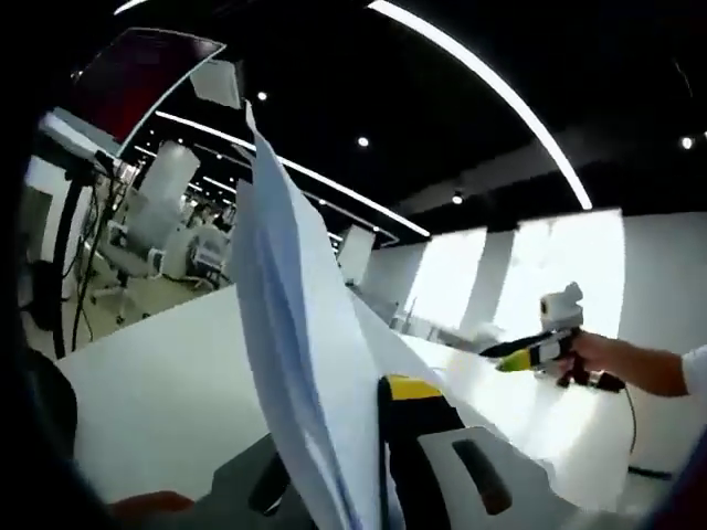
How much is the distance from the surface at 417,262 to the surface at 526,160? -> 354 centimetres
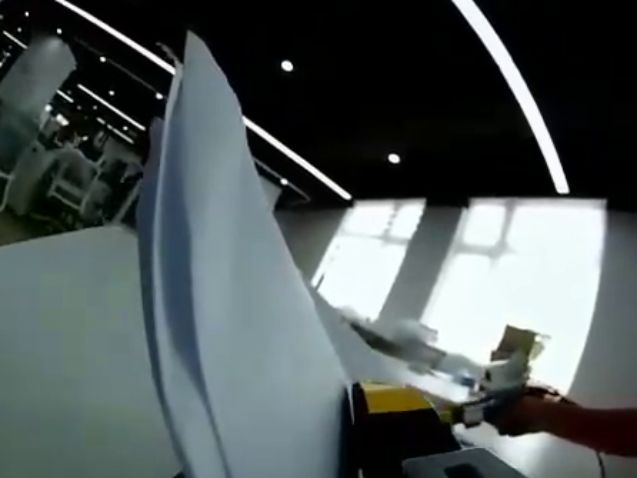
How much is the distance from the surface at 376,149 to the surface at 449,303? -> 206 centimetres
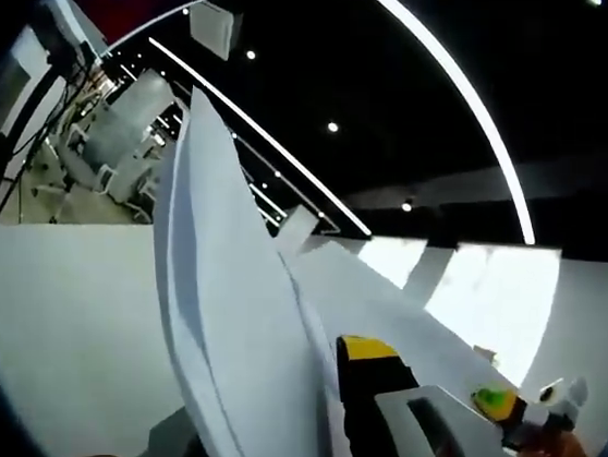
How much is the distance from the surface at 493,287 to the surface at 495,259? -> 44 centimetres
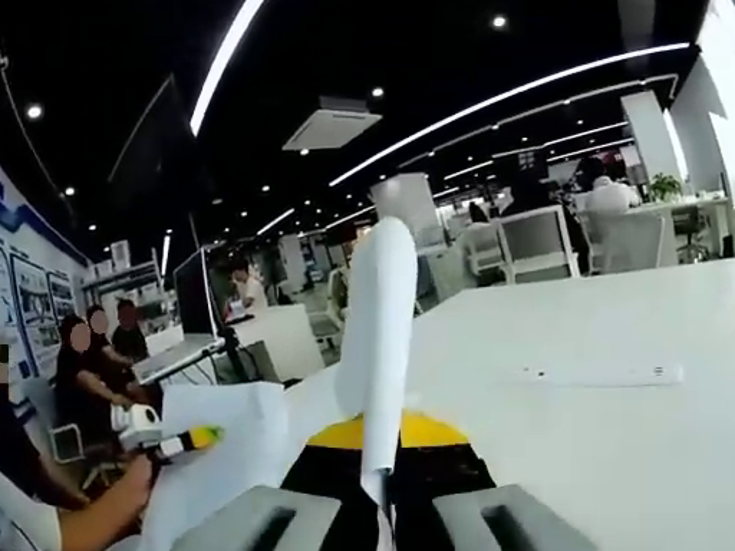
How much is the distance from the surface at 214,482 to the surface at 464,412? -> 40 centimetres
